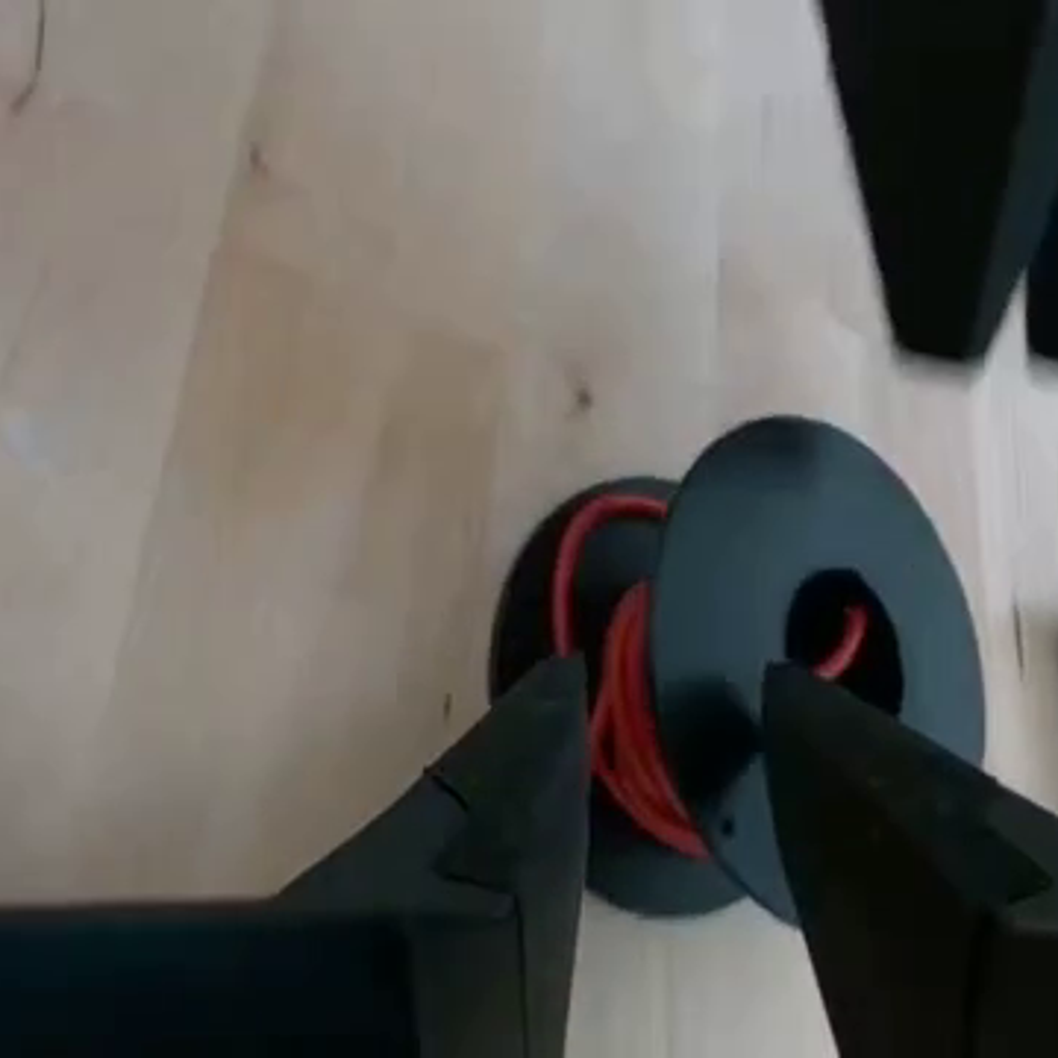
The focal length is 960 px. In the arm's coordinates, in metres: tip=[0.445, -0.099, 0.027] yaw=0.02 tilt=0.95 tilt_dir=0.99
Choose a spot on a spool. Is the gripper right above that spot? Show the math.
Spool: pixel (797, 539)
Where the gripper would land: (682, 695)
Offset right in the image ≈ 0.016 m
Offset up in the image ≈ 0.022 m
Image right, in the arm's axes = (cos(yaw), sin(yaw)) = (cos(0.02), sin(0.02)) = (1.000, 0.020)
Image up, in the arm's axes = (-sin(yaw), cos(yaw)) = (-0.020, 1.000)
Move = offset right · image right + offset up · image up = 0.016 · (1.000, 0.020) + 0.022 · (-0.020, 1.000) = (0.016, 0.022) m
Target = tip + move = (0.445, -0.099) + (0.016, 0.022) = (0.461, -0.077) m
Distance to move = √(0.016² + 0.022²) = 0.027 m
Lined up (within 0.02 m)? 0.027 ≥ 0.02, so no
